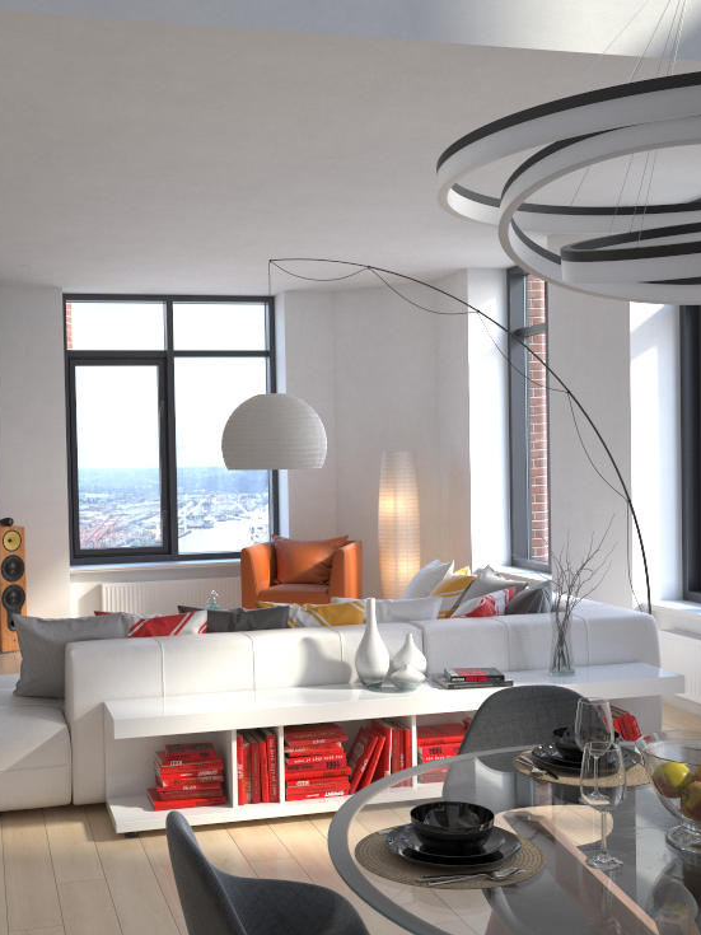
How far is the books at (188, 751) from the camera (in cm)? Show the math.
Edge pixels: (157, 754), (215, 750)
Actual size ≈ 24.6 cm
Size in the image = √((215 − 157)² + (754 − 750)²) = 58 px
Focal length ≈ 1130 px
Distance = focal length × actual size / size in the image = 1130 × 24.6 / 58 = 479.3 cm
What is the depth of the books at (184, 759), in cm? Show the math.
Edge pixels: (156, 758), (221, 757)
Actual size ≈ 27.6 cm
Size in the image = √((221 − 156)² + (758 − 757)²) = 65 px
Distance = focal length × actual size / size in the image = 1130 × 27.6 / 65 = 479.8 cm
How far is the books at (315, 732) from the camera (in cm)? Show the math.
Edge pixels: (284, 734), (343, 731)
Actual size ≈ 25.8 cm
Size in the image = √((343 − 284)² + (734 − 731)²) = 59 px
Distance = focal length × actual size / size in the image = 1130 × 25.8 / 59 = 494.1 cm
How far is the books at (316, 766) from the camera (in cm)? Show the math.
Edge pixels: (285, 767), (346, 763)
Actual size ≈ 26.7 cm
Size in the image = √((346 − 285)² + (767 − 763)²) = 61 px
Distance = focal length × actual size / size in the image = 1130 × 26.7 / 61 = 494.6 cm
